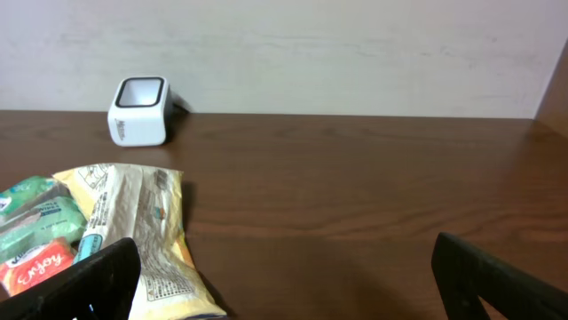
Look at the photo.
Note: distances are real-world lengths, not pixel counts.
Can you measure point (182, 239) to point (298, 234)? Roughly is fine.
~0.13 m

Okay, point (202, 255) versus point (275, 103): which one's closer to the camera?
point (202, 255)

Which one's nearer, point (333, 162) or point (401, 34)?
point (333, 162)

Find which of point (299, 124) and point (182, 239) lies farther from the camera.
point (299, 124)

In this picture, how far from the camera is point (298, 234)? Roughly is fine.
~0.33 m

